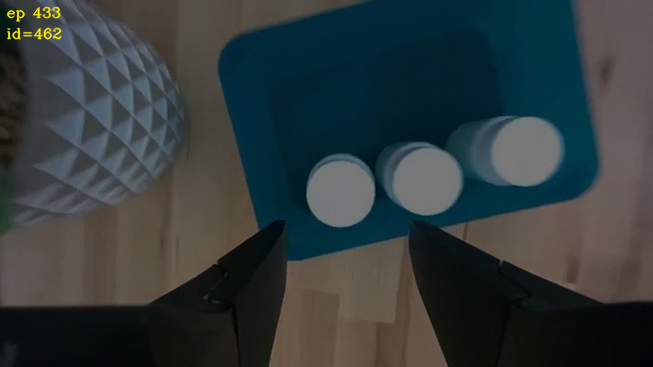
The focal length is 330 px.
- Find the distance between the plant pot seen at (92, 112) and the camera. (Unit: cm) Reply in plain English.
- It's roughly 14.6 centimeters from the lens.
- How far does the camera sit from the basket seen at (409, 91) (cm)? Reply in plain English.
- 23.7 centimeters, roughly.
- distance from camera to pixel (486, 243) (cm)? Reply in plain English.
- Around 24.6 centimeters.
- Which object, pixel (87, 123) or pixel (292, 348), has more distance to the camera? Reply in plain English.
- Pixel (292, 348), by depth.
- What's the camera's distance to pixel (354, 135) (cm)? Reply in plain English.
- It's roughly 24.2 centimeters from the lens.
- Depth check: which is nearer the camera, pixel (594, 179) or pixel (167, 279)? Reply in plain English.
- Should be pixel (594, 179).
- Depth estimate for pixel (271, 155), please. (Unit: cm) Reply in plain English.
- The depth is 24.1 centimeters.
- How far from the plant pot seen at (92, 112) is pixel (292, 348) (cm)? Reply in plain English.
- 21.5 centimeters
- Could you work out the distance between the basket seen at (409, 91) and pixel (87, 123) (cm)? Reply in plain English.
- Around 19.3 centimeters.
